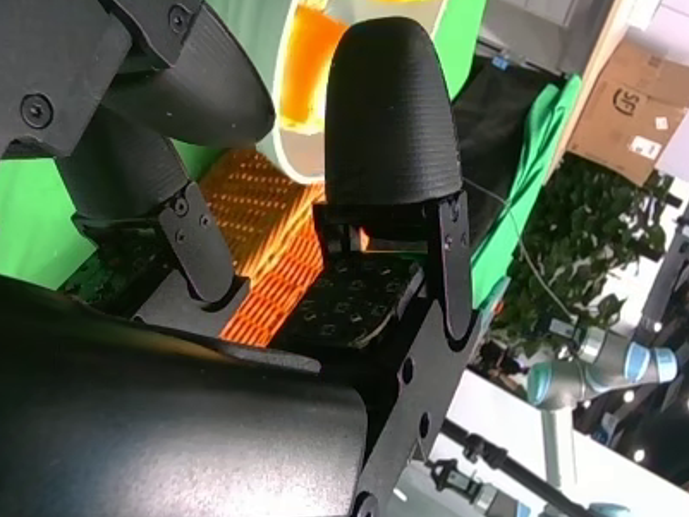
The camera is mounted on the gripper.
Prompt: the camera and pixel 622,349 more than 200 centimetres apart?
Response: No.

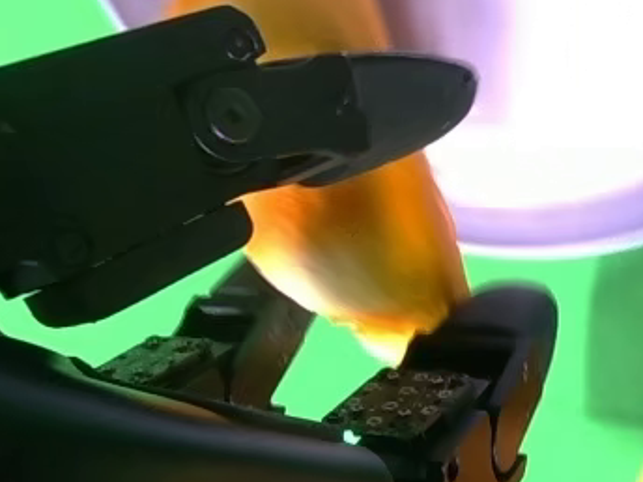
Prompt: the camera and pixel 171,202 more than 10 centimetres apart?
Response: No.

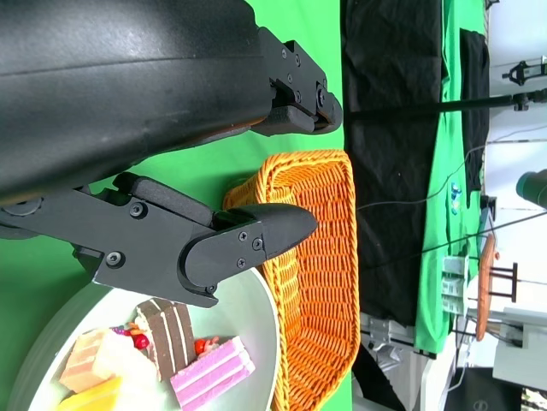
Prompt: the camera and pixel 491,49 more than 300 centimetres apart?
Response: No.

